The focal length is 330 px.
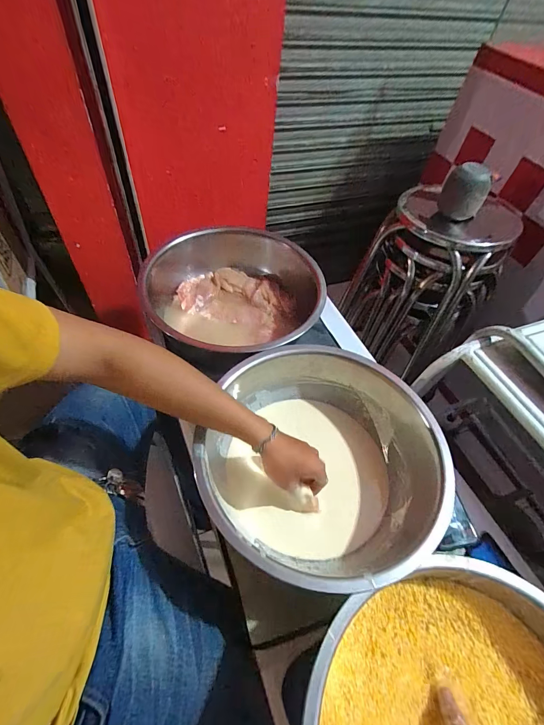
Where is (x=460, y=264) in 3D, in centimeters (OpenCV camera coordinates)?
(43.1, -21.8, 79.0)

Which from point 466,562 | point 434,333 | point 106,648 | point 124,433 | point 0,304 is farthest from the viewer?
point 434,333

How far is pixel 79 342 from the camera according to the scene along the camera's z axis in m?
0.34

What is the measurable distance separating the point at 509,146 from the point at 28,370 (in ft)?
4.02

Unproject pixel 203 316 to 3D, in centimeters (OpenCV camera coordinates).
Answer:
(-15.2, -9.7, 73.3)

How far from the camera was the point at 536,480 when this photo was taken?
102.4 cm

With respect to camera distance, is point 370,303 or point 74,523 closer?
point 74,523

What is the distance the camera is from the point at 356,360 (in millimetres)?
572

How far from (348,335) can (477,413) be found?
63.6cm

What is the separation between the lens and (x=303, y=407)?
0.63m

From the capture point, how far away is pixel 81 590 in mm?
322

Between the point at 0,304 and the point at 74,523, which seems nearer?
the point at 0,304

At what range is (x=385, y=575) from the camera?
367 millimetres

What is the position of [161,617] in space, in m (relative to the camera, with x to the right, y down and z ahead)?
(-0.146, 0.338, 0.407)

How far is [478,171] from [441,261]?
0.19m

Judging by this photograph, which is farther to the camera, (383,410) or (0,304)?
(383,410)

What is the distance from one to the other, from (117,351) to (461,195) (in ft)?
2.77

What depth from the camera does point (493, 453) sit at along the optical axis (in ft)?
3.64

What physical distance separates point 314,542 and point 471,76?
49.16 inches

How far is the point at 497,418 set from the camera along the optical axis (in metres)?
1.09

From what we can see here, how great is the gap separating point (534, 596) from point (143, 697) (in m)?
0.47

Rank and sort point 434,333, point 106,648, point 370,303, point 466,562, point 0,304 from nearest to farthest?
point 0,304, point 106,648, point 466,562, point 434,333, point 370,303

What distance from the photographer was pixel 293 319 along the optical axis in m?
0.77
